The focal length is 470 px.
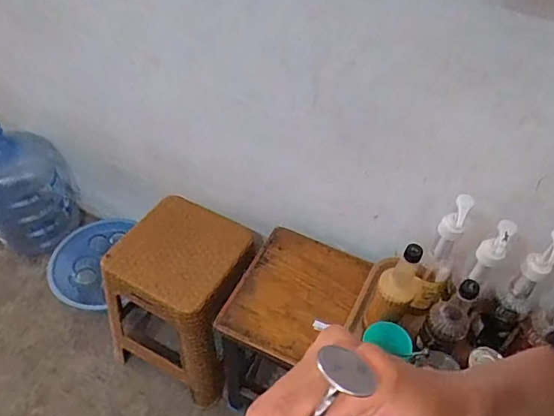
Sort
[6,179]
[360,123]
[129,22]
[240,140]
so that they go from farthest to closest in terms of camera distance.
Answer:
[6,179]
[240,140]
[129,22]
[360,123]

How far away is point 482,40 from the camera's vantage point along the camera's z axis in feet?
2.247

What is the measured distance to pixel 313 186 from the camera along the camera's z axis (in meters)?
1.118

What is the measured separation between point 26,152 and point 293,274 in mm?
893

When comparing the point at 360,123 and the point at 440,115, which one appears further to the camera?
the point at 360,123

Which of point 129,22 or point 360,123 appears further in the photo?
point 129,22

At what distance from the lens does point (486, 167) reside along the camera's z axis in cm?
84.0

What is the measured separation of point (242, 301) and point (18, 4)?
843mm

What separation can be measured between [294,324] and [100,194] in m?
0.890

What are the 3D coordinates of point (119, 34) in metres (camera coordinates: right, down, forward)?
(-0.345, -0.379, 1.038)

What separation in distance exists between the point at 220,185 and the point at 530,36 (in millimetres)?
836

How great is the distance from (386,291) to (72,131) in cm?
102.3

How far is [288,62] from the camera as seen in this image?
916mm

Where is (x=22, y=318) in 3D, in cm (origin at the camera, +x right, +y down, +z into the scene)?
(-76.5, 33.3, 145.4)

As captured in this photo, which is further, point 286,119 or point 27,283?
point 27,283

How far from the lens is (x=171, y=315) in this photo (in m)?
1.062

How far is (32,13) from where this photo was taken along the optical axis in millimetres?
1092

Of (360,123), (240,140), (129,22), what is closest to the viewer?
(360,123)

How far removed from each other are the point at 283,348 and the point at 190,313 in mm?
227

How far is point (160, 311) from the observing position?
3.511ft

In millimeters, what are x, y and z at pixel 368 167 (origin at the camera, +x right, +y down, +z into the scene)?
(196, -87, 991)

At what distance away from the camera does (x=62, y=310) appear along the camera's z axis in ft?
4.807

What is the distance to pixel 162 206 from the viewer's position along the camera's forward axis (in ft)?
3.902
